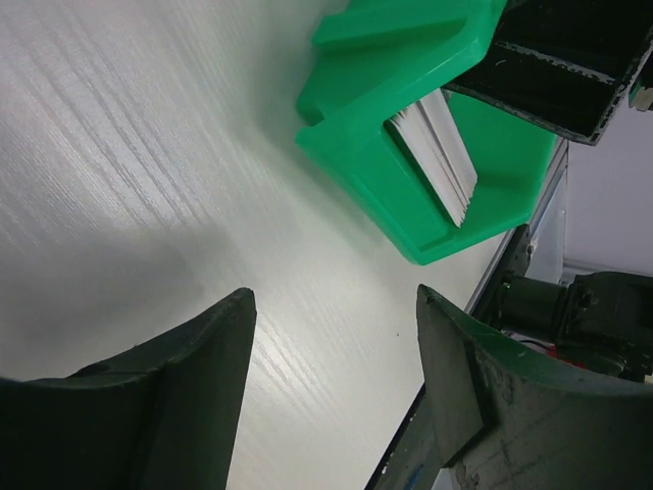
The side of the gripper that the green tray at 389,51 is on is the right.
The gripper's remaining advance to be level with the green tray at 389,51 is 7.0 cm.
